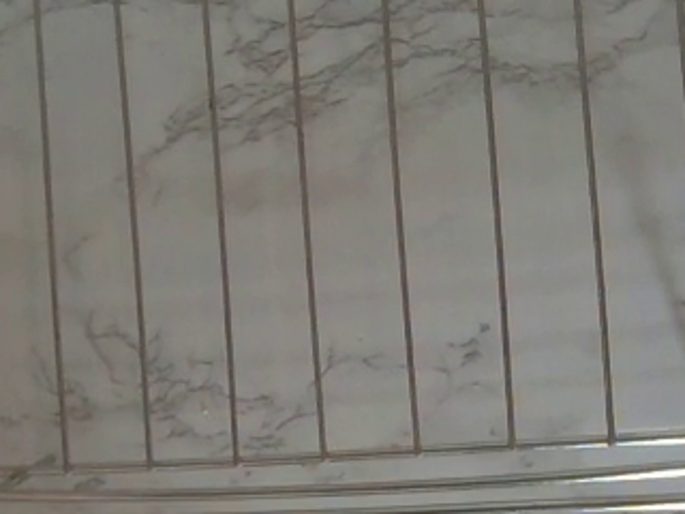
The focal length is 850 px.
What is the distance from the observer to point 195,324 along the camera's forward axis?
12.05 inches

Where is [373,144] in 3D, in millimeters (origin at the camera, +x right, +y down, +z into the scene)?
(11, -39, 304)

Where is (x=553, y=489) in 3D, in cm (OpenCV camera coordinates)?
(7.2, 7.9, 28.1)

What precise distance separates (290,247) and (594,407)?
0.119 meters

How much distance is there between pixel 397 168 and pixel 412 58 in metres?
0.038

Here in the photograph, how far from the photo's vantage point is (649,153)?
290 millimetres

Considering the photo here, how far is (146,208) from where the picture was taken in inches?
12.38

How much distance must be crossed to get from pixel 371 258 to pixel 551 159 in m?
0.069

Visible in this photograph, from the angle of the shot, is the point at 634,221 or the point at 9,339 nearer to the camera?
the point at 634,221

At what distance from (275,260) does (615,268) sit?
4.61 inches

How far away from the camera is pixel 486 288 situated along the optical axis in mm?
292

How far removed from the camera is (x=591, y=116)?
0.294 meters

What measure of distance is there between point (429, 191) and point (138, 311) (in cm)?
11.4

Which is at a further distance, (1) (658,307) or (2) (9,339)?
(2) (9,339)

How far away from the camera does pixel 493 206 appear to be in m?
0.295

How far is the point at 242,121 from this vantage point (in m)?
0.313

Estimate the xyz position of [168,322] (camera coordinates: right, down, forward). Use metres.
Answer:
(-0.064, 0.024, 0.308)

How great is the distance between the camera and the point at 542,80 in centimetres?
29.8

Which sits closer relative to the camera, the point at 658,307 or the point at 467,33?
the point at 658,307

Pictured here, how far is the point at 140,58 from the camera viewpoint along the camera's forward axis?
1.055 feet

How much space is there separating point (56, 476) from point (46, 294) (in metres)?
0.069
